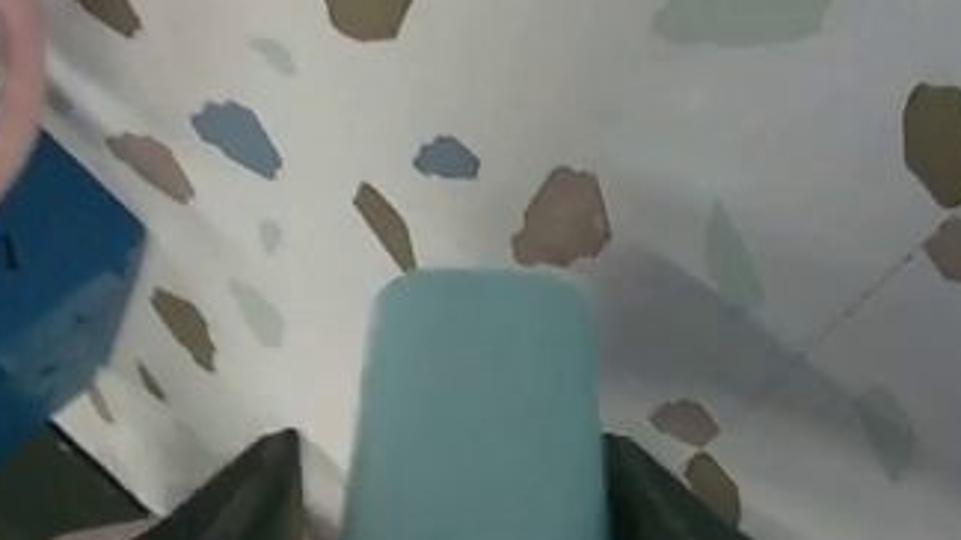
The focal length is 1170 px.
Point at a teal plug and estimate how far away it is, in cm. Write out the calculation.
Pixel: (476, 538)
Opposite edges: (345, 528), (606, 528)
Size in the image = 606 - 345 = 261 px
Physical size: about 2.6 cm
Distance from the camera = focal length * physical size / size in the image = 1170 * 2.6 / 261 = 11.7 cm
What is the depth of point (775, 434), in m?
0.156
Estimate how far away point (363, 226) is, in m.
0.182
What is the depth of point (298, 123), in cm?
17.7
